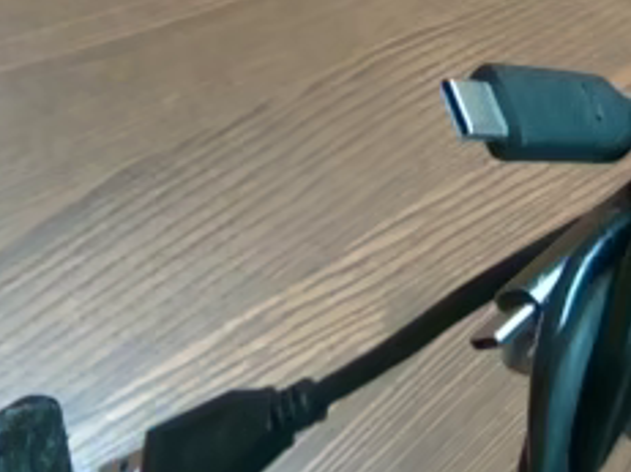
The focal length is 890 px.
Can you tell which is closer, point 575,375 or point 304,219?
point 575,375

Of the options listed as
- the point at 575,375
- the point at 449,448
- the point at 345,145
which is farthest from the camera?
the point at 345,145

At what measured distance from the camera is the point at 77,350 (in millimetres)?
500

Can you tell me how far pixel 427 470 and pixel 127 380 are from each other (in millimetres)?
171

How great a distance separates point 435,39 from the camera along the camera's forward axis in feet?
2.27

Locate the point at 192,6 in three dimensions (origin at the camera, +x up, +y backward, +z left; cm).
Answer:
(16.8, -65.0, 8.9)

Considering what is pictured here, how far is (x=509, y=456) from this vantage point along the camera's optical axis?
0.52 meters

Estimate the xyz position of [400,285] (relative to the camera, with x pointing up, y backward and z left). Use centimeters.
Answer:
(-3.0, -56.7, -5.5)

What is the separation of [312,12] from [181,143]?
0.547 ft

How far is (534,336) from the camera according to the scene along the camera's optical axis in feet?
0.43

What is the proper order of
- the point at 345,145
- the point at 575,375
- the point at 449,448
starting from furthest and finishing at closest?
the point at 345,145
the point at 449,448
the point at 575,375

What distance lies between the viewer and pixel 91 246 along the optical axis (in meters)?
0.53

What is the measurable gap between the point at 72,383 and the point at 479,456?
22.7 centimetres

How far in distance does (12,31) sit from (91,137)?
10.0 cm

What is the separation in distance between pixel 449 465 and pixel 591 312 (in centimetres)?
40.9

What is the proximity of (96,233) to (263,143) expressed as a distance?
0.415 ft

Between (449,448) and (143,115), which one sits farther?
(143,115)

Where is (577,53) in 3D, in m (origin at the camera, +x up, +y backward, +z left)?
(0.156, -0.728, -0.224)

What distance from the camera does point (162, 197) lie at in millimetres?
560

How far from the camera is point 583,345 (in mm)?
122

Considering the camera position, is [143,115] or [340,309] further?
[143,115]

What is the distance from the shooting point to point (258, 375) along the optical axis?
1.688ft

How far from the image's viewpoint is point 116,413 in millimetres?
487
